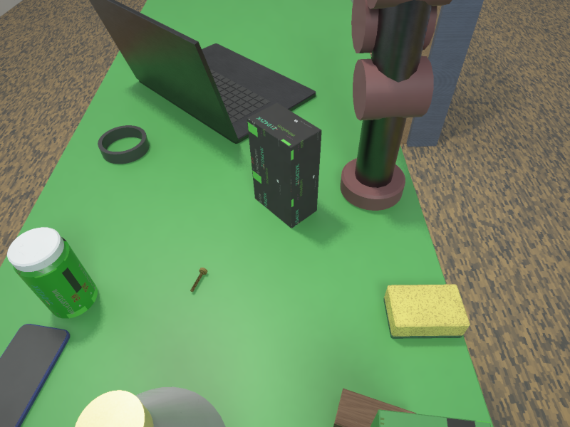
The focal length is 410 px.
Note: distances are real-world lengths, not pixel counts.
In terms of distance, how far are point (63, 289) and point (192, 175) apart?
31.0 centimetres

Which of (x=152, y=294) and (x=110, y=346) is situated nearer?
(x=110, y=346)

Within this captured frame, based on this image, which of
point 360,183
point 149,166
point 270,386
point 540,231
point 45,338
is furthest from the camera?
point 540,231

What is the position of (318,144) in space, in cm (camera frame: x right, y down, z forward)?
(4.8, -9.8, 57.6)

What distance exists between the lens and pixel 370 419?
44.2cm

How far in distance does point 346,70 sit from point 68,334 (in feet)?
2.669

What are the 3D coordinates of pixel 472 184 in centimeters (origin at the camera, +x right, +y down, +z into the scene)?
(95.1, -14.6, 206.2)

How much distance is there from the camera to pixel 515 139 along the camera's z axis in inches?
90.58

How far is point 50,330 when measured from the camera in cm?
53.6

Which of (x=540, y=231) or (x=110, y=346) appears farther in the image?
(x=540, y=231)

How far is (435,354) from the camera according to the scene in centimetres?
51.5

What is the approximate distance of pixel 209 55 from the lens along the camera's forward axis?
3.393ft

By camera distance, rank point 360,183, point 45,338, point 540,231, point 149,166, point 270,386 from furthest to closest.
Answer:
point 540,231 > point 149,166 > point 360,183 > point 45,338 > point 270,386

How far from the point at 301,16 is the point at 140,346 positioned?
1.059 metres

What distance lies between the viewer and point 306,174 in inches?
23.47

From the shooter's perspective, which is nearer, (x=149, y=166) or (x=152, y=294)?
(x=152, y=294)

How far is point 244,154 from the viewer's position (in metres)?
0.788

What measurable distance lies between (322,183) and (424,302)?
286 mm

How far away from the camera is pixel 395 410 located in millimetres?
448

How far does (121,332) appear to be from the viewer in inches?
21.31

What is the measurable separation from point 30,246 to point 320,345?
37.3cm

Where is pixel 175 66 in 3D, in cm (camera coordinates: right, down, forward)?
(-19.8, -26.6, 73.6)

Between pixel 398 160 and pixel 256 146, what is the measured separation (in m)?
0.304
